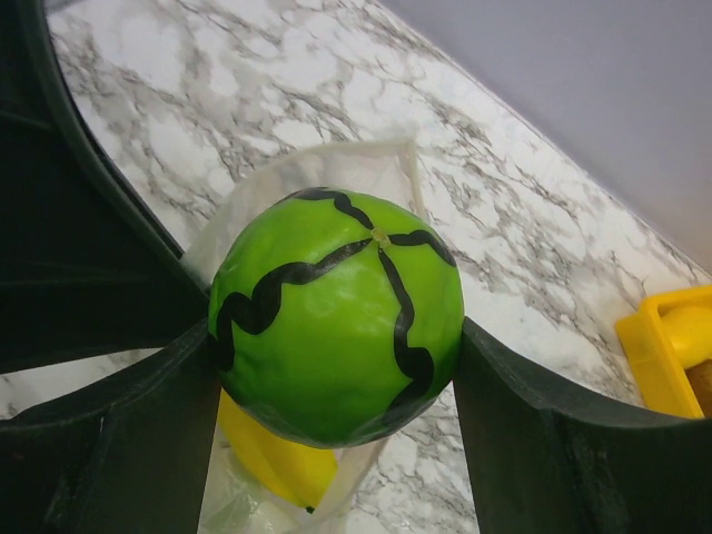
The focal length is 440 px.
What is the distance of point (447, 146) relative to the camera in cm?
53.3

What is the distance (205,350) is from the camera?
11.9cm

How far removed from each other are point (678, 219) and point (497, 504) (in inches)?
24.79

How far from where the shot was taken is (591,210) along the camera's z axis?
0.57 metres

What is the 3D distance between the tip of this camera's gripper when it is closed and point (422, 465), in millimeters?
292

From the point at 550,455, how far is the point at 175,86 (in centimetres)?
49.5

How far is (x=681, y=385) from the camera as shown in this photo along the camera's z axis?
42.6 cm

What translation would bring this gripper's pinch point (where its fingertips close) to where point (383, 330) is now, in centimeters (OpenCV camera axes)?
(1.2, -0.5, -4.4)

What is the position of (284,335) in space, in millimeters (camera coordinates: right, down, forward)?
(-18, 16, 105)

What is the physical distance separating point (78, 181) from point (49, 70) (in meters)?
0.03

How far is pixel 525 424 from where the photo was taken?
7.8 cm

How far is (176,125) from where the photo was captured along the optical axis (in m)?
0.44

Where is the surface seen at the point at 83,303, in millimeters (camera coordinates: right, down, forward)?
(-77, 9, 121)

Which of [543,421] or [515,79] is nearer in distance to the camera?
[543,421]

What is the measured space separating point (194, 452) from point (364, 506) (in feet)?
0.98

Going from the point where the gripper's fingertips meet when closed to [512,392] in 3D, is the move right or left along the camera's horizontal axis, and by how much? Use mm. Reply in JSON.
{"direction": "right", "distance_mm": 36}

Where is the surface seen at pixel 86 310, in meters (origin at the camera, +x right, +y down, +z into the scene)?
(-0.077, 0.012, 0.122)

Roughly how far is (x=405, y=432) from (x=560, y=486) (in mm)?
349

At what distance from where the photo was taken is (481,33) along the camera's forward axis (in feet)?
1.81

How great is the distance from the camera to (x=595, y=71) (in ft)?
1.66

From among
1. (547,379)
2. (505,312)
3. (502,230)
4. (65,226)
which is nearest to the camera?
(547,379)

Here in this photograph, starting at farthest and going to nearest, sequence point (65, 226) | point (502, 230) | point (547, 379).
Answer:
point (502, 230) > point (65, 226) > point (547, 379)

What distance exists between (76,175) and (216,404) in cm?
7.1

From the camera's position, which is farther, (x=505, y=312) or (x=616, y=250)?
(x=616, y=250)

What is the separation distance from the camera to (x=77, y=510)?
0.219 feet

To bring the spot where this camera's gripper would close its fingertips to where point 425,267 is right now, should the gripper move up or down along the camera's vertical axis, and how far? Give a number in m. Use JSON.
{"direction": "up", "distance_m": 0.020}

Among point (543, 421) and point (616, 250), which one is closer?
point (543, 421)
